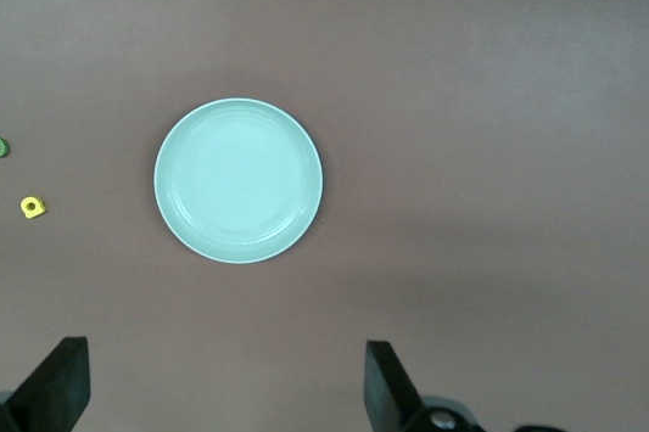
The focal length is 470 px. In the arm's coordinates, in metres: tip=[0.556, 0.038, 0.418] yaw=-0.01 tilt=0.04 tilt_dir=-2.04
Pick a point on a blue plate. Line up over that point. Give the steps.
Blue plate: at (239, 166)
Where the gripper would land: (256, 176)
Offset right in the picture ~ -0.021 m
Offset up in the picture ~ 0.013 m
Picture right, in the arm's axes = (cos(yaw), sin(yaw)) = (cos(-0.01), sin(-0.01)) = (1.000, -0.010)
Picture up, in the arm's axes = (-sin(yaw), cos(yaw)) = (0.010, 1.000)
Move = offset right * picture right + offset up * picture up = -0.021 * (1.000, -0.010) + 0.013 * (0.010, 1.000) = (-0.021, 0.013) m
Target = tip + move = (0.556, 0.038) + (-0.021, 0.013) = (0.535, 0.051) m
Length of the move = sqrt((-0.021)**2 + 0.013**2) = 0.025 m
Lined up to begin with (within 0.02 m)? 0.025 >= 0.02, so no
